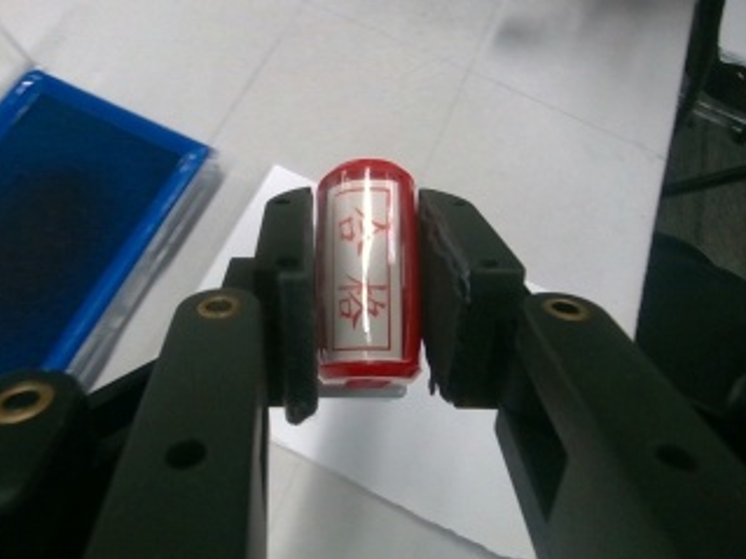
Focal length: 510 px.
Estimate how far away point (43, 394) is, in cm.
6.4
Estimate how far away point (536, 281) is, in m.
0.22
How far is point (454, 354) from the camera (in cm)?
8.7
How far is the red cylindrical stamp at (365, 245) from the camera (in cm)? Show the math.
Real span: about 4.7 cm
Opposite edges: (362, 159), (371, 386)
Span in pixels = sqrt((371 - 362)^2 + (386 - 159)^2) = 227 px
Depth = focal length * real span / span in pixels = 510 * 4.7 / 227 = 10.6 cm
